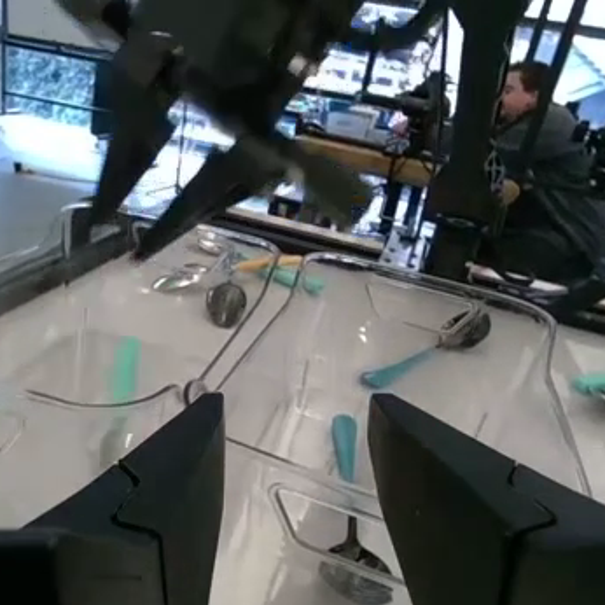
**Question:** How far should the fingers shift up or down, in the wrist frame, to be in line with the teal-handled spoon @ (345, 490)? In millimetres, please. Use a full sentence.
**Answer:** In the tool frame, the up-or-down offset from the tool line to the teal-handled spoon @ (345, 490) is 59 millimetres down.

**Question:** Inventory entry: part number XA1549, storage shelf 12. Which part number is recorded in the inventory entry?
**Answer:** The recorded part number is XA1549.

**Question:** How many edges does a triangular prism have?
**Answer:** A triangular prism has nine edges.

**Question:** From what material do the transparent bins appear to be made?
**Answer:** Clear plastic

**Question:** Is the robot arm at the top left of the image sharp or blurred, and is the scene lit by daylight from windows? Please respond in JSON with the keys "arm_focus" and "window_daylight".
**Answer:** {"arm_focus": "blurred", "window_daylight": true}

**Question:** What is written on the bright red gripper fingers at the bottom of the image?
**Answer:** The fingers are black, with no visible writing.

